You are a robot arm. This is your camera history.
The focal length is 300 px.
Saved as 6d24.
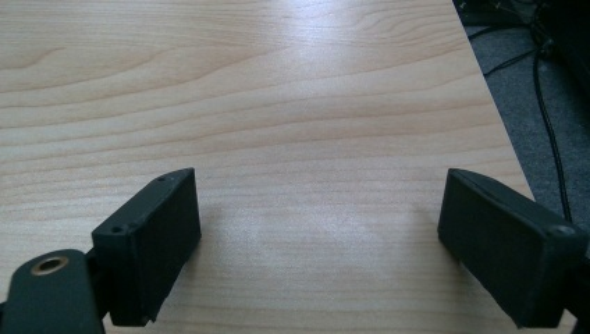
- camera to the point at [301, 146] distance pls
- approx. 0.119 m
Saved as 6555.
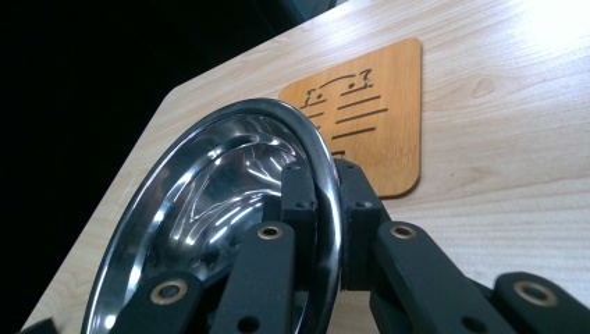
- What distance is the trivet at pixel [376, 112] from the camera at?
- approx. 0.215 m
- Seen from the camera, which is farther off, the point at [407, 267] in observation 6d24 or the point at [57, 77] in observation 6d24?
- the point at [57, 77] in observation 6d24
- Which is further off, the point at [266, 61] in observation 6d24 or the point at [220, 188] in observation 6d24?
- the point at [266, 61] in observation 6d24
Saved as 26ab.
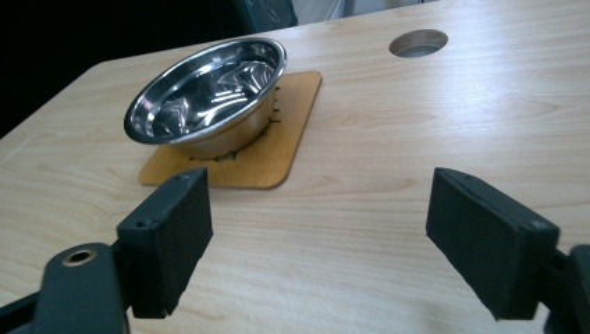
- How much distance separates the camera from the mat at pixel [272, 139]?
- approx. 0.237 m
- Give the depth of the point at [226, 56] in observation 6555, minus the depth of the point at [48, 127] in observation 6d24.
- 1.286 m
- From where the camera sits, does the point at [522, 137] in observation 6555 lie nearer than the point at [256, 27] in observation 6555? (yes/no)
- yes
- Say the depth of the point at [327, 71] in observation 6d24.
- approx. 0.138 m
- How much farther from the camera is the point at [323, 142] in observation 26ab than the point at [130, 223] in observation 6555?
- 0.053 m
